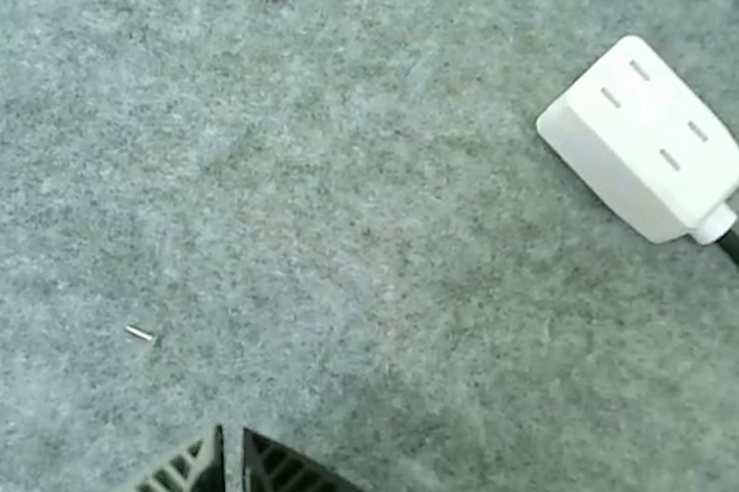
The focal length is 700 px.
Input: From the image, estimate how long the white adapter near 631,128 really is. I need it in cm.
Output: 5.0 centimetres.
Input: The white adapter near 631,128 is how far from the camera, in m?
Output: 0.162 metres.
